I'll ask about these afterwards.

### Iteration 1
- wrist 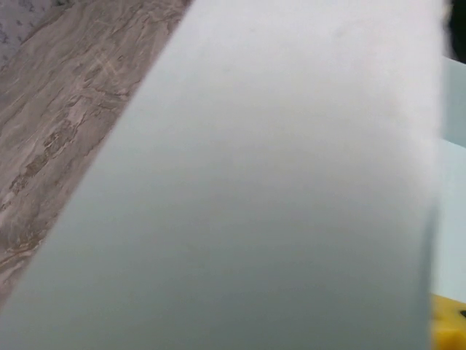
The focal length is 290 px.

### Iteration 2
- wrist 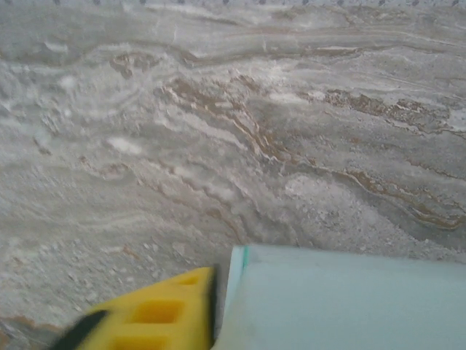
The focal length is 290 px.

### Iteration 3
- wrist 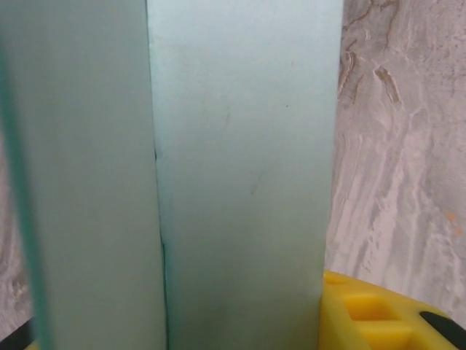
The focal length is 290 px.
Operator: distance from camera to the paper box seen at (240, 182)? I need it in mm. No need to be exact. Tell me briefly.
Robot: Looks like 62 millimeters.
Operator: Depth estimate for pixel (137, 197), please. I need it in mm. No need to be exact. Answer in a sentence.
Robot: Pixel (137, 197) sits about 54 millimeters away.
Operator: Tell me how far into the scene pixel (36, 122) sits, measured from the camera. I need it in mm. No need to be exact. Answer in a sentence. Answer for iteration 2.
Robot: Pixel (36, 122) sits about 251 millimeters away.
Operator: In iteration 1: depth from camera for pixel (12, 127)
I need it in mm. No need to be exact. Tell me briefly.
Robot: Somewhere near 430 millimeters.
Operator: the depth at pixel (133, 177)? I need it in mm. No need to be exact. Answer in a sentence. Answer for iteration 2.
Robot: Pixel (133, 177) sits about 220 millimeters away.
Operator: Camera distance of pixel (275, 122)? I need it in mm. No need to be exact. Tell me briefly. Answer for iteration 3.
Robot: 61 millimeters or so.
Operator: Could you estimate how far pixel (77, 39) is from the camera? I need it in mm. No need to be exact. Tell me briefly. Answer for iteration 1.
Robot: About 539 millimeters.
